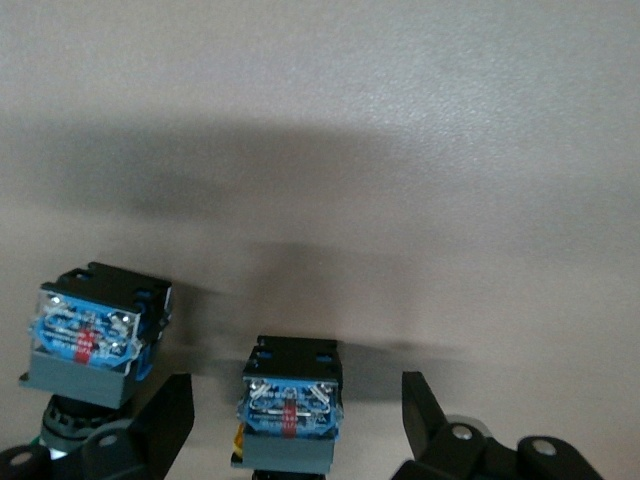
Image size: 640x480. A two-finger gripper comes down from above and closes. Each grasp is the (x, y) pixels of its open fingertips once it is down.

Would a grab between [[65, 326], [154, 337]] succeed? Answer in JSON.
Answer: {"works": false, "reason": "finger_hits_object"}

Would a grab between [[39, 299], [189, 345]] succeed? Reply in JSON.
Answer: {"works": true}

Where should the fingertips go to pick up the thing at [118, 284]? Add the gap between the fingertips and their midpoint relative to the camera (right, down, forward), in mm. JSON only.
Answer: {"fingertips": [[22, 330], [193, 298]], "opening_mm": 71, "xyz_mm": [-82, 28, 146]}

